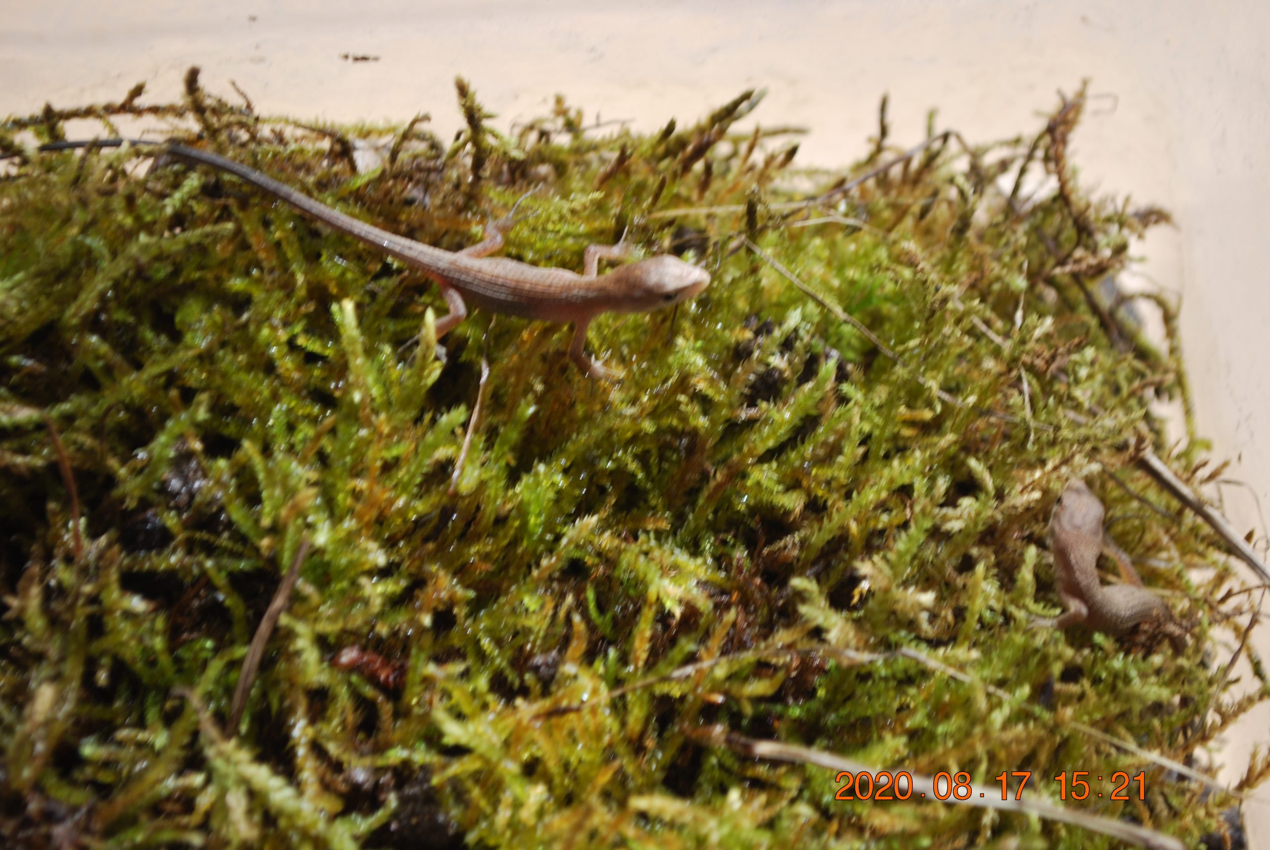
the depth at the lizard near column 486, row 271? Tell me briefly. Around 3.0 in.
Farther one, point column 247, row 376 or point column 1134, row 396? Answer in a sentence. My answer is point column 1134, row 396.
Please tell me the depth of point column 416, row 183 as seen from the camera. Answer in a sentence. That's 3.6 in.
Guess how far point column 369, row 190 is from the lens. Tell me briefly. 3.4 in from the camera.
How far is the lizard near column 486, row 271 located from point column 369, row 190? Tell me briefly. approx 0.8 in
